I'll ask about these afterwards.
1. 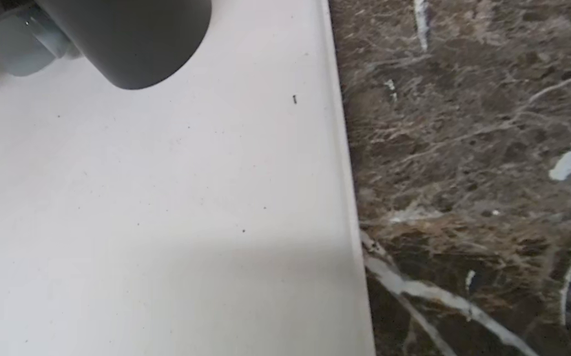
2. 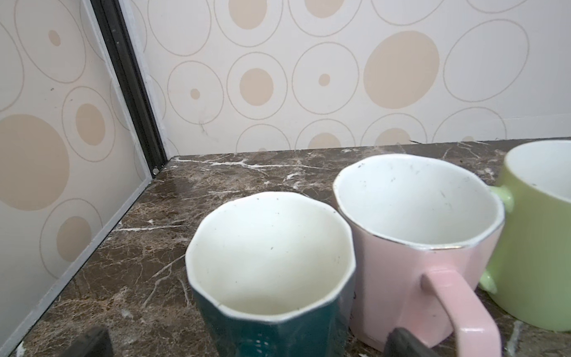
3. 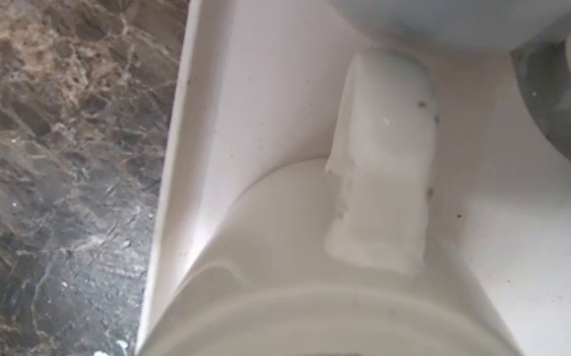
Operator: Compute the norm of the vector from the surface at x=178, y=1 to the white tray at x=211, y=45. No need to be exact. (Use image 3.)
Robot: 17mm
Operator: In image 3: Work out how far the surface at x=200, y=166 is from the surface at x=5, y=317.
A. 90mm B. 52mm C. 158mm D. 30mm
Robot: A. 90mm
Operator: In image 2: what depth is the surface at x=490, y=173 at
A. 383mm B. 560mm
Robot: A. 383mm
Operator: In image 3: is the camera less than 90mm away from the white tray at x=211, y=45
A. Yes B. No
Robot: B. No
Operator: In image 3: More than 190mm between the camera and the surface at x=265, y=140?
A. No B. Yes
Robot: A. No
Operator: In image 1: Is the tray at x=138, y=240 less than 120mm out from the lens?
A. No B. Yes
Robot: A. No
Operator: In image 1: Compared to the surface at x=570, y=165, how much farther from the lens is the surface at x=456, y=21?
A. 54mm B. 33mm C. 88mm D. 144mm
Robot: B. 33mm
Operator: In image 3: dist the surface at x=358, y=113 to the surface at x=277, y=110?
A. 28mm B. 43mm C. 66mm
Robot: C. 66mm
